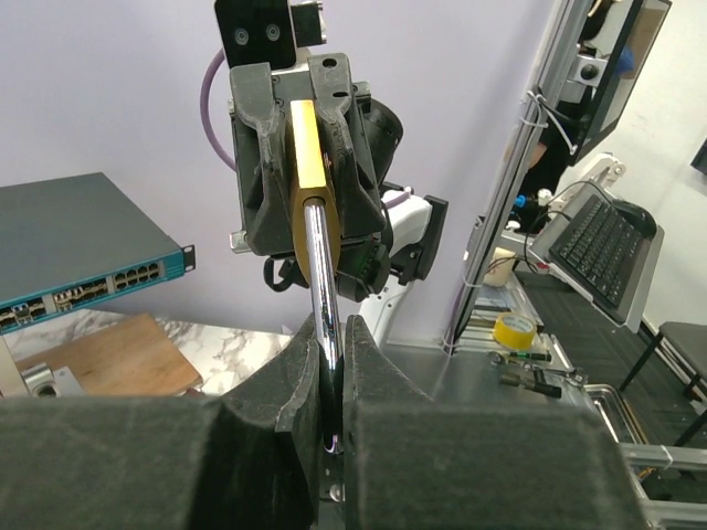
What depth would a depth sensor at the camera report for pixel (255,178)? Tell me briefly.
Answer: Looks like 19 centimetres.
What depth would a depth sensor at the camera report for pixel (66,187)? Tell me briefly.
Answer: Looks like 68 centimetres.
What depth would a depth sensor at the camera report for pixel (313,387)? Tell me briefly.
Answer: Looks like 9 centimetres.
What depth would a depth sensor at the camera report for pixel (296,445)? Tell me briefly.
Answer: Looks like 5 centimetres.
What depth would a depth sensor at the camera report for pixel (119,322)? Tell me briefly.
Answer: Looks like 87 centimetres.
